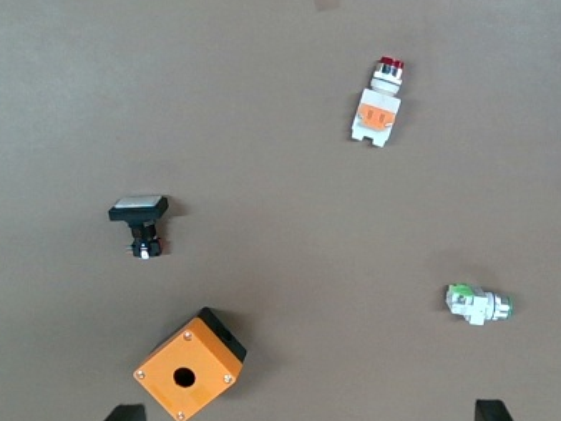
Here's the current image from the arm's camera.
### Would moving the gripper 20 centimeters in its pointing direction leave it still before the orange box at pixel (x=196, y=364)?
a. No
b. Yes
b

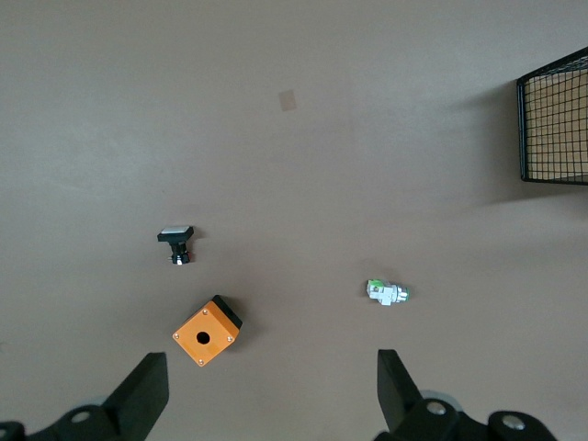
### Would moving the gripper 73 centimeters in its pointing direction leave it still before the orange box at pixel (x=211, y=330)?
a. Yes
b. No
b

